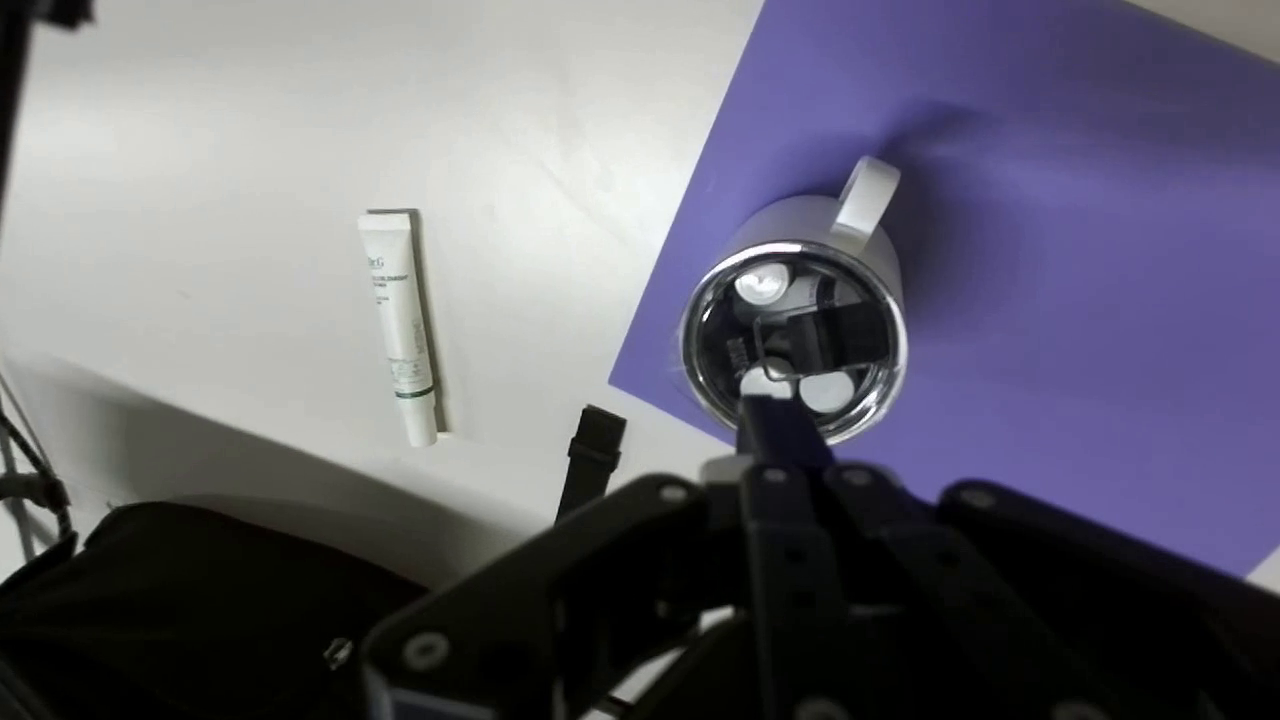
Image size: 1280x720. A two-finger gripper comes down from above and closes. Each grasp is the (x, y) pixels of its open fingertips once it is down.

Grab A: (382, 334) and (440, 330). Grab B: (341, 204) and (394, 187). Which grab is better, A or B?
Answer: A

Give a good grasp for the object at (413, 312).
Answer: [[370, 333], [453, 331]]

